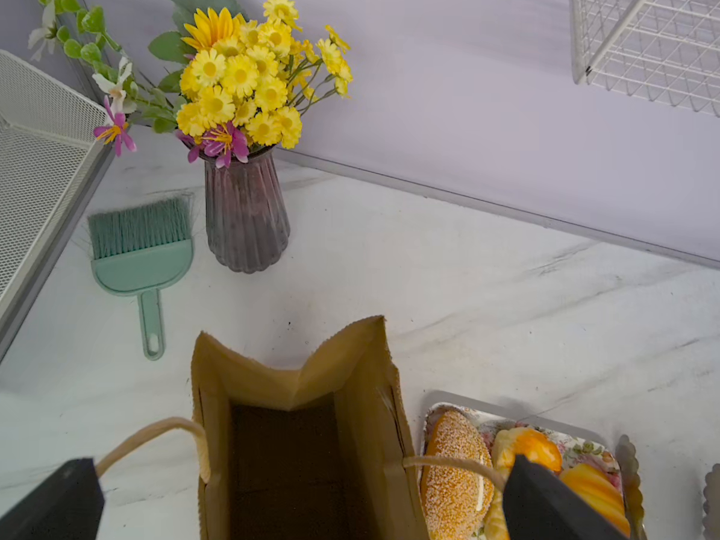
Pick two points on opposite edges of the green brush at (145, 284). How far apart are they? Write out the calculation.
Actual size ≈ 19.0 cm
Endpoints: (137, 207), (153, 359)
Apparent size = √((153 − 137)² + (359 − 207)²) = 153 px
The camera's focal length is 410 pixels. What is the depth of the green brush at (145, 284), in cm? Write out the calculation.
Distance from the camera = focal length × actual size / apparent size = 410 × 19.0 / 153 = 50.9 cm
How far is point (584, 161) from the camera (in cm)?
50.3
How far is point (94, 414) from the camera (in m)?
0.44
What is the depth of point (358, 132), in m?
0.56
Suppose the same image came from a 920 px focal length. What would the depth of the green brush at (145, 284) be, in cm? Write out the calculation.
Distance from the camera = focal length × actual size / apparent size = 920 × 19.0 / 153 = 114.2 cm
